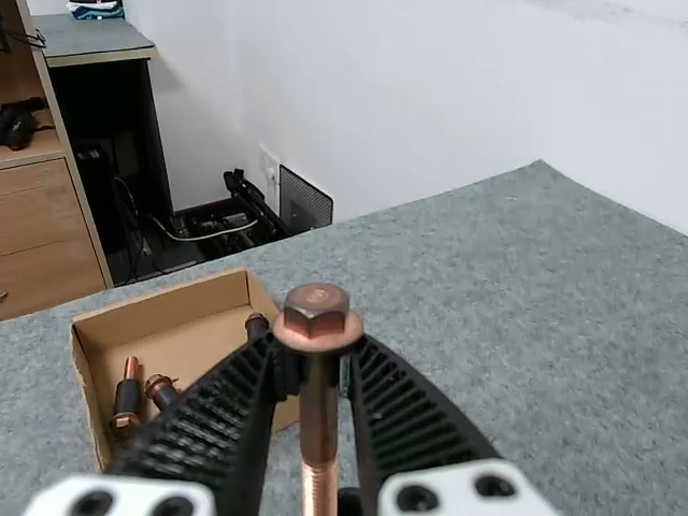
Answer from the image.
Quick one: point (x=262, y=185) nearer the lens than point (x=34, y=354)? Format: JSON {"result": false}
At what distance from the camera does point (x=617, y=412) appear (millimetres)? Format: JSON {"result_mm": 378}
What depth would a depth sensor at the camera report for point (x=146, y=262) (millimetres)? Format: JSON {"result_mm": 1619}
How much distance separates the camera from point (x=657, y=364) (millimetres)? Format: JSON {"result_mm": 414}
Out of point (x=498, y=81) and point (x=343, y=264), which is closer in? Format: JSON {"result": "point (x=343, y=264)"}
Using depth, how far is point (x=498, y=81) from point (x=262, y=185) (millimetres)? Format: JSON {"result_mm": 1102}
